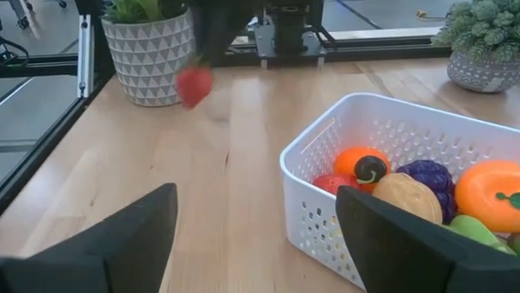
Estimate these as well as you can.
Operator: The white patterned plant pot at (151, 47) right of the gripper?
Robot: no
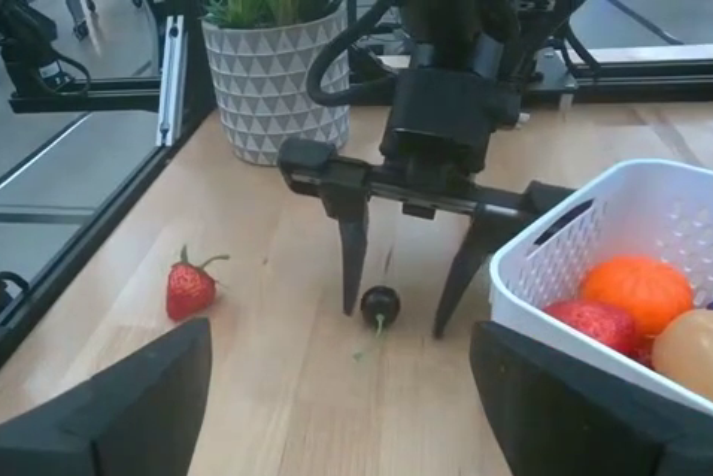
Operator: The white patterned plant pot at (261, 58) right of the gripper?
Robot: no
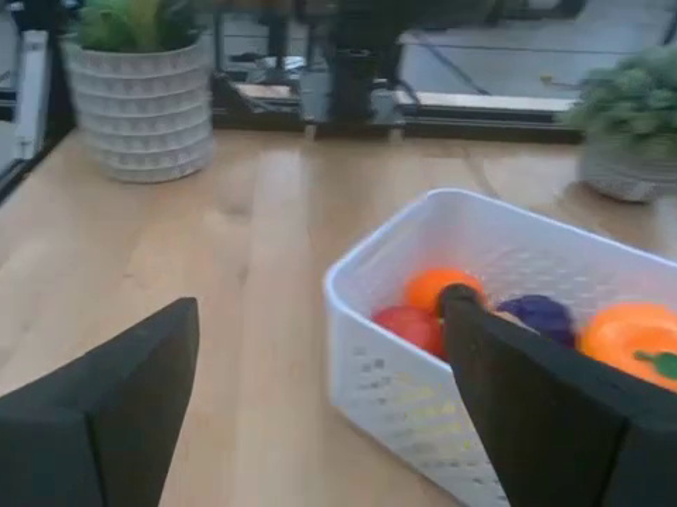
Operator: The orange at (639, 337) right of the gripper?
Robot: yes
